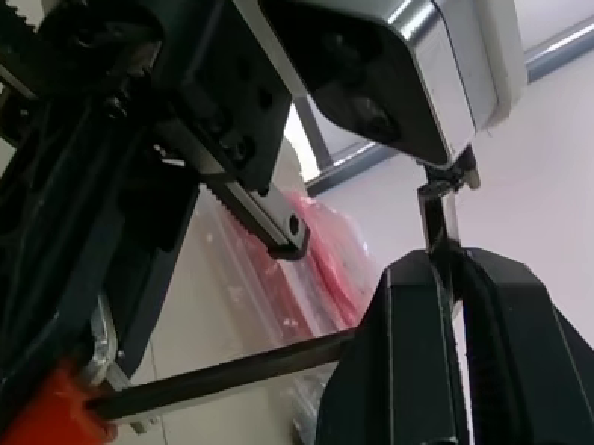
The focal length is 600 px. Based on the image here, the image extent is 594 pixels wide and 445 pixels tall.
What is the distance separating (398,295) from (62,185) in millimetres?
67

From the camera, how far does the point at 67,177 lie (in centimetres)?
11.2

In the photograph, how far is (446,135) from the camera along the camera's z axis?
0.114 metres

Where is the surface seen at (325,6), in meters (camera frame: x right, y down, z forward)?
(0.005, -0.038, 0.105)

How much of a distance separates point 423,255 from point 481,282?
0.051 feet

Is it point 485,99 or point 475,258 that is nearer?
point 475,258

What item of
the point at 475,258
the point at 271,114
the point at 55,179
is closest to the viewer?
the point at 475,258

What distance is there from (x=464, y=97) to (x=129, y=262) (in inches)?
3.04

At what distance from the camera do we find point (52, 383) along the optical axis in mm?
105

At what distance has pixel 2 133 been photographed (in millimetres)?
135

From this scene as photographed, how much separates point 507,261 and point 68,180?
0.078 meters

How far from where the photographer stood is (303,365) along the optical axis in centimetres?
10.5

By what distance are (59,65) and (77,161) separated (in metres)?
0.023

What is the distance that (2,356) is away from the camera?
0.326 ft

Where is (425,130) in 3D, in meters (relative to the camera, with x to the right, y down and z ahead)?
(0.025, -0.018, 0.115)

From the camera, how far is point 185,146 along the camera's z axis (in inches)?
5.21

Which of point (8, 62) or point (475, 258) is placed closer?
point (475, 258)

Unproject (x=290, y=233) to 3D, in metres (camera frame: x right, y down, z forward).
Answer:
(-0.001, 0.003, 0.175)

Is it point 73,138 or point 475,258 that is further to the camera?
point 73,138

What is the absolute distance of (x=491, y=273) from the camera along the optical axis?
7.9 centimetres

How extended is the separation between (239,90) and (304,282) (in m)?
0.321

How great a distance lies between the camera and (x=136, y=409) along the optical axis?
10.8 centimetres

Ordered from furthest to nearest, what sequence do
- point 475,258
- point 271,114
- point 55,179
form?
point 271,114, point 55,179, point 475,258
